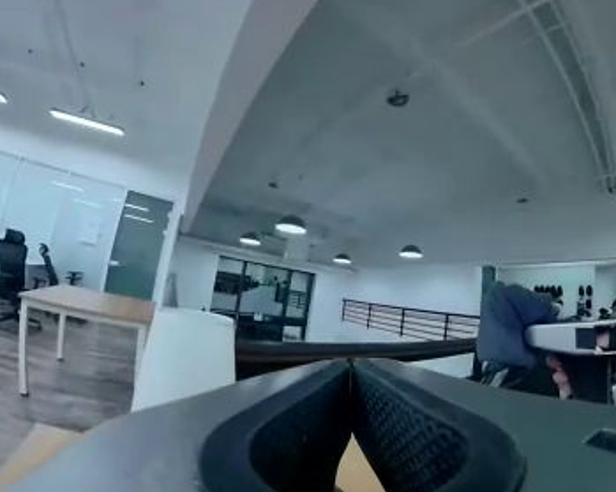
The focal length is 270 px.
[request] From the camera's point of view, is the surface at (152, 328) more than 2 feet away? (yes/no)
[reply] no
[request] distance from camera to the surface at (133, 62) in feet?
[reply] 9.0 feet, roughly.
[request] How much more distant than the surface at (156, 360) is the surface at (154, 55) in feet?
[reply] That's about 7.6 feet.
[request] depth from camera for the surface at (210, 14)
I need it in feet.
[reply] Close to 6.8 feet.
[request] Camera distance of the surface at (334, 27) in feet?
[reply] Estimated at 6.4 feet.
[request] Can you estimate how far the surface at (133, 62) is from the surface at (152, 328) in feet?
[reply] Straight line: 13.2 feet.
[request] So how far away from us is the surface at (180, 106) in this picture in feet?
[reply] It's roughly 11.8 feet from the lens.
[request] How much distance lies between the surface at (180, 106) and the surface at (156, 360), point to point in feet?
[reply] It's about 14.3 feet.
